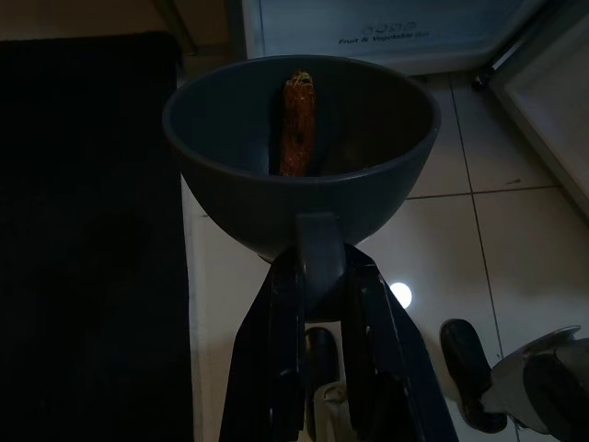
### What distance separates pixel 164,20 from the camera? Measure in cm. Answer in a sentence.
Pixel 164,20 sits 71.2 cm from the camera.

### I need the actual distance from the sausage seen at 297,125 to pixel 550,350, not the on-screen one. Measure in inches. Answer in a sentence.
distance from the sausage seen at 297,125 to pixel 550,350 is roughly 13.2 in

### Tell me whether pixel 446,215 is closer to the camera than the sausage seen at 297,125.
No.

